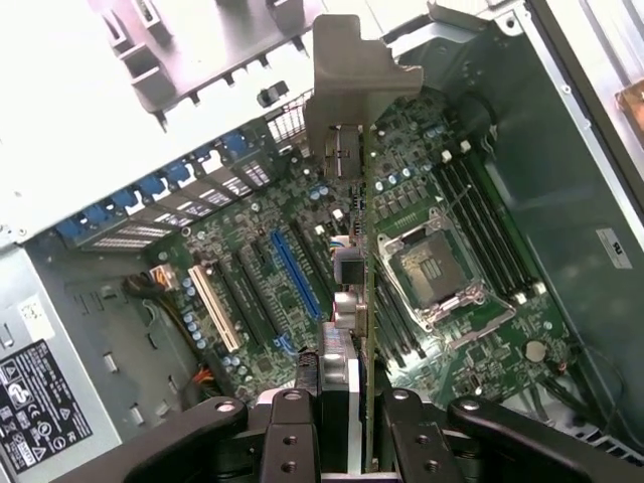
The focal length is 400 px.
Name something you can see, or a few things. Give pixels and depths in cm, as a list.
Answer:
- board [453,332]: 37.2 cm
- gpu [348,302]: 14.1 cm

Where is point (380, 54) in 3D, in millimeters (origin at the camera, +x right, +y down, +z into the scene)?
(16, -50, 102)

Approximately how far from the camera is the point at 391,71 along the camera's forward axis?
0.335 ft

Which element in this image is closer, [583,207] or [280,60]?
[583,207]

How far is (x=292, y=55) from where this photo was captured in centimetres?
40.2

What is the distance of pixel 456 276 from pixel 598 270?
0.114 metres

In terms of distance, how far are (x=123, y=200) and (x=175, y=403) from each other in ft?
0.525

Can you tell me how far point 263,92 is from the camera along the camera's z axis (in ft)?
0.751

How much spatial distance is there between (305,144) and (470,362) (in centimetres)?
25.7

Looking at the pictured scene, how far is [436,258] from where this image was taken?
374mm

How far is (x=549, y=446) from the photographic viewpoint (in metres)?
0.084

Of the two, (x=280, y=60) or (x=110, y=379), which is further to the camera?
(x=280, y=60)

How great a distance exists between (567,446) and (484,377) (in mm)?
318

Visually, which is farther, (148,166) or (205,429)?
(148,166)

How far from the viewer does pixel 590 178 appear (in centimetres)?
24.4

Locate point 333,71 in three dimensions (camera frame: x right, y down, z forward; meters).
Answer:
(0.003, -0.045, 0.101)

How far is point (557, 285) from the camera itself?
1.176 ft

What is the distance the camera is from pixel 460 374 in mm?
373
